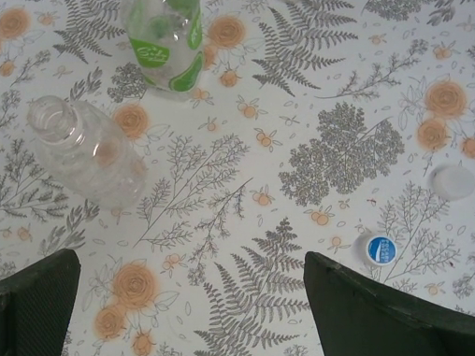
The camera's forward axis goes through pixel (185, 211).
Query: Where would the green label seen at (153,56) be in the camera's coordinate system (x right, y down, z forward)? Give x, y, z in centimetres.
Result: (-2.8, -13.5, 31.6)
